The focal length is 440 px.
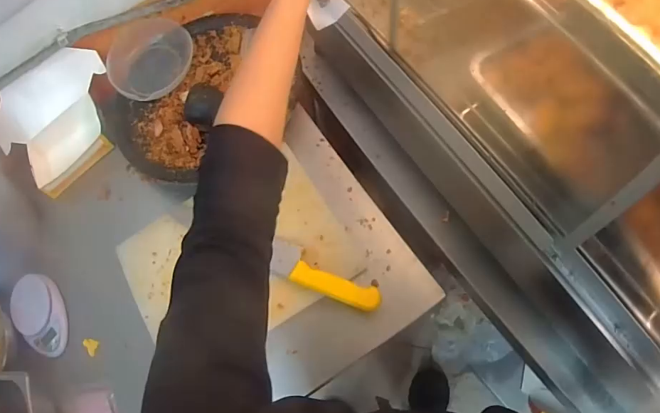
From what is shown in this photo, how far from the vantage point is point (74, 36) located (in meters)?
0.693

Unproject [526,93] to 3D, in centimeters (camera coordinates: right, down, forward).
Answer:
(24.6, -14.3, 50.2)

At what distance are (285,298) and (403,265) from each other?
182 mm

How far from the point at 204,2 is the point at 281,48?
51.3 centimetres

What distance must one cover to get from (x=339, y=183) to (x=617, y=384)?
1.800ft

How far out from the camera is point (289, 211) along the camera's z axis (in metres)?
0.683

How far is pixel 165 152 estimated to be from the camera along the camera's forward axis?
712 millimetres

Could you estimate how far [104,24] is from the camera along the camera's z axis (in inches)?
28.05

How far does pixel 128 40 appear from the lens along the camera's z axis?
0.762 m

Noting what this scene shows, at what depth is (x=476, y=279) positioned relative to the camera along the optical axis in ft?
2.046

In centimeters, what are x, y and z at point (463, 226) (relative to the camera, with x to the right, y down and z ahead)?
(20.0, 3.2, 64.1)

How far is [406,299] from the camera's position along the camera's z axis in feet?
2.100

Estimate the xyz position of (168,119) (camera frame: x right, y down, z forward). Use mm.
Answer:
(-296, -145, 740)

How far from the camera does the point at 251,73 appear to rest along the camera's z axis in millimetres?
369

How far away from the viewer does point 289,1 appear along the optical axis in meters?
0.403
